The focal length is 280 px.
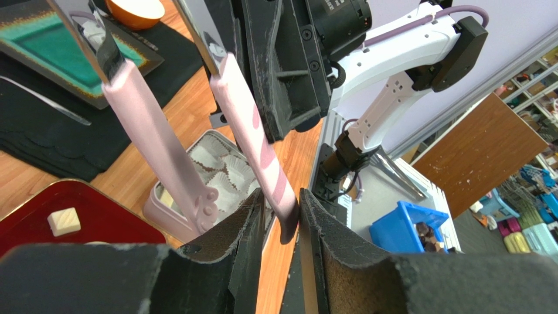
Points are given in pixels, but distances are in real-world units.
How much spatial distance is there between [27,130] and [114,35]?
0.880 ft

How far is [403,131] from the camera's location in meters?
0.922

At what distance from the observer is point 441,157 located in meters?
2.363

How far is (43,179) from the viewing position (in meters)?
0.361

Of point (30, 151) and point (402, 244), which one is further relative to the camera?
point (402, 244)

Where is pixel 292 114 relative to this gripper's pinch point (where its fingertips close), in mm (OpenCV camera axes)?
(6, -44, 5)

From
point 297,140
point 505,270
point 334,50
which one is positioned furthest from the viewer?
point 297,140

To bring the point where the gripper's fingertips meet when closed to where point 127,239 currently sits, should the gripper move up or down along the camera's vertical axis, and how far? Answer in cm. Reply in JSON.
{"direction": "down", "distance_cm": 8.7}

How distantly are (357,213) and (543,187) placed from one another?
3.742 meters

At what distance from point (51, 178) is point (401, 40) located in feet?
1.550

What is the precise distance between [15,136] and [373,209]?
0.716m

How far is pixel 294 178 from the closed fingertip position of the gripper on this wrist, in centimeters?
49.6

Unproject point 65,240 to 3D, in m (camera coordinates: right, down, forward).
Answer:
(-0.260, 0.097, 0.334)

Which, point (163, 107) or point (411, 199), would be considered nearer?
point (163, 107)

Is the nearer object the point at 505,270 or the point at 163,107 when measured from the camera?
the point at 505,270

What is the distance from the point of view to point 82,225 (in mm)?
353

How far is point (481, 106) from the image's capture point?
2112 millimetres

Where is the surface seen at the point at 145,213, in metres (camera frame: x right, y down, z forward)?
(-0.196, 0.076, 0.401)

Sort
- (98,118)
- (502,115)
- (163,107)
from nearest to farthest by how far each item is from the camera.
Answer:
(98,118) < (163,107) < (502,115)

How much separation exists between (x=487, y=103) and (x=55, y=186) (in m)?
2.554

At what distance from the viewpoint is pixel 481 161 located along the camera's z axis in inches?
90.81

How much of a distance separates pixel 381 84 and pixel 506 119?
1889 mm

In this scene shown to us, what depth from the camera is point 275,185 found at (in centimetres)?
10.6

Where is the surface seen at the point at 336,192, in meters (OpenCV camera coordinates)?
(0.128, 0.079, 0.675)

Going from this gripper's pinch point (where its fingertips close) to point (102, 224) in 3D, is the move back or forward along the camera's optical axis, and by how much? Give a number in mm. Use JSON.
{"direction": "forward", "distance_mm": 217}

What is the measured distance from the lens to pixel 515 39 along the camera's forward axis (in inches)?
27.63

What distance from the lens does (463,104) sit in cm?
81.2
